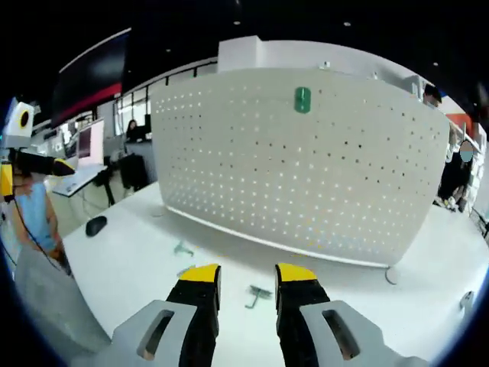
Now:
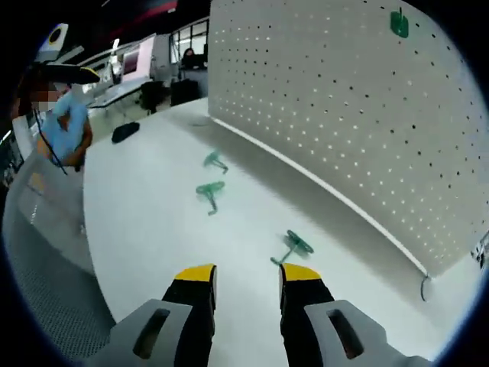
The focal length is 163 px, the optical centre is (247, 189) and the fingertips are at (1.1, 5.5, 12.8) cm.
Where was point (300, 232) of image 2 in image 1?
[260, 284]
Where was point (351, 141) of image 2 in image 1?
[291, 201]
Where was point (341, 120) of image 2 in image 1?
[280, 187]
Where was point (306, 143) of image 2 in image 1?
[255, 213]
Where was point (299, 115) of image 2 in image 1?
[246, 192]
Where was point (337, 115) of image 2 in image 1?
[276, 185]
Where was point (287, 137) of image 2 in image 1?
[241, 211]
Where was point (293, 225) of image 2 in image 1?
[254, 280]
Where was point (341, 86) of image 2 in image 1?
[272, 159]
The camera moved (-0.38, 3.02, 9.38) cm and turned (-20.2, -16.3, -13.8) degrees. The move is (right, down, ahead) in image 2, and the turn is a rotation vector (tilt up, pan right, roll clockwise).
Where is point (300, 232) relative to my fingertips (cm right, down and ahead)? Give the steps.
Match in image 1: (260, 284)
Lens distortion: too large to triangulate
Depth: about 20.8 cm
Right of the camera: about 7.2 cm
Down from the camera: about 5.8 cm
From the fingertips = (right, down, depth) - fingertips = (7.2, 5.8, 20.8) - (1.1, 5.5, 12.8) = (6.1, 0.3, 8.0) cm
Would closing now pinch that exact spot? no
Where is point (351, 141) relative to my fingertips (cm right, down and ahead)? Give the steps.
Match in image 1: (291, 201)
Lens distortion: too large to triangulate
Depth: about 19.6 cm
Right of the camera: about 15.2 cm
Down from the camera: about -7.1 cm
From the fingertips = (right, down, depth) - fingertips = (15.2, -7.1, 19.6) - (1.1, 5.5, 12.8) = (14.1, -12.6, 6.8) cm
Would closing now pinch that exact spot? no
